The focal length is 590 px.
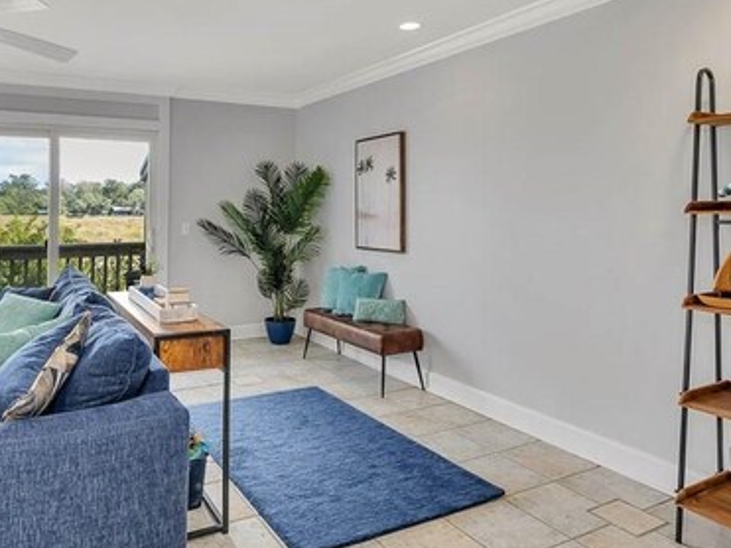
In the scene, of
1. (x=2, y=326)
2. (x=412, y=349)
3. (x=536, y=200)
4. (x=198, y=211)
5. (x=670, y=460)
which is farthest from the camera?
(x=198, y=211)

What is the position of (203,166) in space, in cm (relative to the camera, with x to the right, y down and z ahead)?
(-161, -106, 560)

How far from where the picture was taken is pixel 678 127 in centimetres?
291

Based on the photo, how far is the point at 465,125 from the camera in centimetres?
406

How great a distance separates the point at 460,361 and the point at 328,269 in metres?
1.93

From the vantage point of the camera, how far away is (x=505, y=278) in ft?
12.6

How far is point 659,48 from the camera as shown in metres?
2.98

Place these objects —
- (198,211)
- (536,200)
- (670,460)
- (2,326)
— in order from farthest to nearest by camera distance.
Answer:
(198,211) > (536,200) > (670,460) > (2,326)

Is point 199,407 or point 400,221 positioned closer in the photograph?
point 199,407

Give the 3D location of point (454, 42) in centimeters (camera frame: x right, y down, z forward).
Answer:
(58, -156, 402)

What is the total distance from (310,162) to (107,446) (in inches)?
180

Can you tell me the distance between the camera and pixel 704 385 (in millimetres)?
2868

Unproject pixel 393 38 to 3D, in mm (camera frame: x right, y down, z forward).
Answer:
(172, -1618, 4036)

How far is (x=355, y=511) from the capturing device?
260 centimetres

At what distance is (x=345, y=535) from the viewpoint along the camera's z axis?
2.41 meters

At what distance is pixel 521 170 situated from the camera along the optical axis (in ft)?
12.1

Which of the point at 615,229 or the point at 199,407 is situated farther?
the point at 199,407

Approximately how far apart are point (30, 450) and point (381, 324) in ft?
10.6

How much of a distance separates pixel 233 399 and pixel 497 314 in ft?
6.02

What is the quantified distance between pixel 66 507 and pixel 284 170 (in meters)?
4.82

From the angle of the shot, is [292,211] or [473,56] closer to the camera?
[473,56]

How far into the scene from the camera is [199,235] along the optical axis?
18.5ft

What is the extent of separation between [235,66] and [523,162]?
8.03 feet
